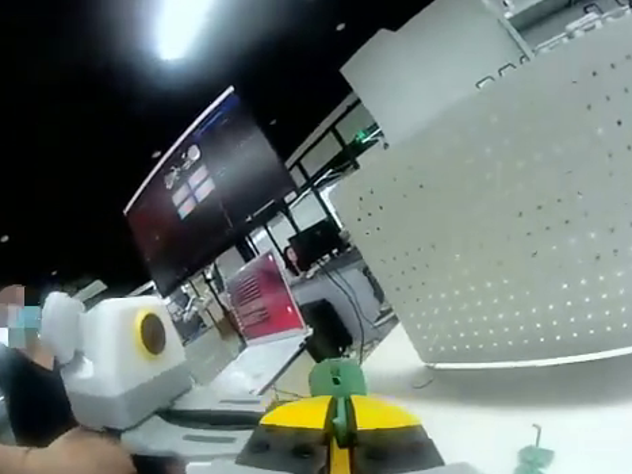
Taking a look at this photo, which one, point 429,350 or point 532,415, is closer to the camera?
point 532,415

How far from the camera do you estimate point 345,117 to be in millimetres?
3914

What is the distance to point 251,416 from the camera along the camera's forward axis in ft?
0.419

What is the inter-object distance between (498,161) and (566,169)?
79 millimetres

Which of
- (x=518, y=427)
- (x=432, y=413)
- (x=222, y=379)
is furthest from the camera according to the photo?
(x=222, y=379)

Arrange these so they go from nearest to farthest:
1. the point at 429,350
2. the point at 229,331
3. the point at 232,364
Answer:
the point at 429,350, the point at 232,364, the point at 229,331

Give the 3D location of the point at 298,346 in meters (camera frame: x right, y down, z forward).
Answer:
(-0.047, 0.272, 0.682)

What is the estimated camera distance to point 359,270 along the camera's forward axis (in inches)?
99.89

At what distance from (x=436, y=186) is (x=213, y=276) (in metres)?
4.334

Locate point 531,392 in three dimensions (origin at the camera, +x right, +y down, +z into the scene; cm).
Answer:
(28.9, 20.4, 26.1)

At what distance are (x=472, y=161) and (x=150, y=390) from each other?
0.349 meters

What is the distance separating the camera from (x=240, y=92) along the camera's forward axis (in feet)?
2.145

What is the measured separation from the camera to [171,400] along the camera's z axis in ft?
0.412

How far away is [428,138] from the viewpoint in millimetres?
309

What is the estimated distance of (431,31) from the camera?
6.901ft

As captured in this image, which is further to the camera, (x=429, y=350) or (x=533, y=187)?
(x=429, y=350)

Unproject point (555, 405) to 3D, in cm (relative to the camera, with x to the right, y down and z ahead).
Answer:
(29.3, 20.1, 21.1)

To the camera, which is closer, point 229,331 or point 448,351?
point 448,351

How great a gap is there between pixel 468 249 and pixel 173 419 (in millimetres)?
355

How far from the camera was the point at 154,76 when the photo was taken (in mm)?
1797

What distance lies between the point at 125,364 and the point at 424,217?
35.9 cm

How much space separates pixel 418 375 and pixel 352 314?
2171 millimetres

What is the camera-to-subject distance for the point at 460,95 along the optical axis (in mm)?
2184
